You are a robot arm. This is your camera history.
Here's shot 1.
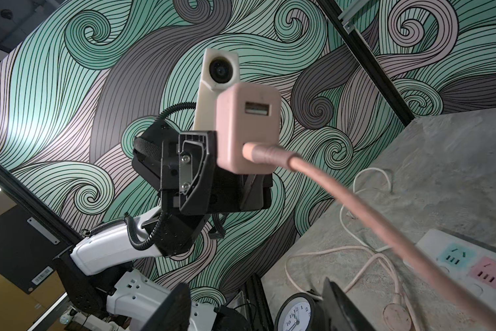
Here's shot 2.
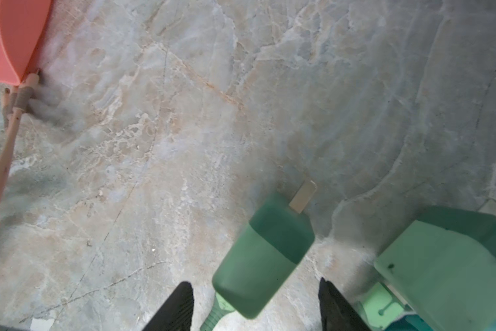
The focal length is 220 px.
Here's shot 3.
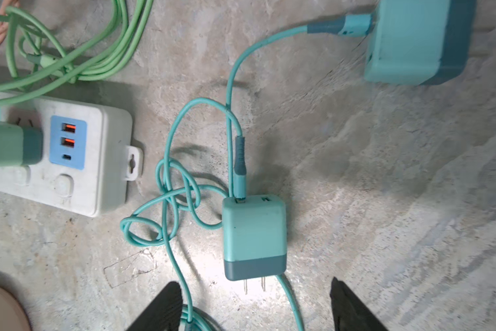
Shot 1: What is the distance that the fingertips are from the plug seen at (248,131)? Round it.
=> 0.07 m
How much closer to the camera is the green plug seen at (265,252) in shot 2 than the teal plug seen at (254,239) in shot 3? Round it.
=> 0.05 m
